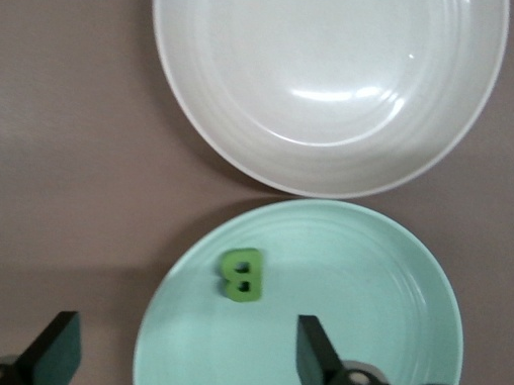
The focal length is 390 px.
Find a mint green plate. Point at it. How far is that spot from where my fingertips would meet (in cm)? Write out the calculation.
Where the fingertips would meet: pixel (189, 335), depth ≈ 16.4 cm
Mint green plate: pixel (372, 324), depth ≈ 25.1 cm
Ahead = object depth - fingertip depth = 25.1 - 16.4 = 8.7 cm
Right of the fingertips ≈ 11.3 cm
Down from the fingertips ≈ 2.6 cm
Distance = √(ahead² + right² + down²) = √(8.7² + 11.3² + 2.6²) = 14.5 cm
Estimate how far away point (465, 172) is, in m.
0.255
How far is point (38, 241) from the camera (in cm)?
22.8
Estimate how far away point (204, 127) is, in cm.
21.1
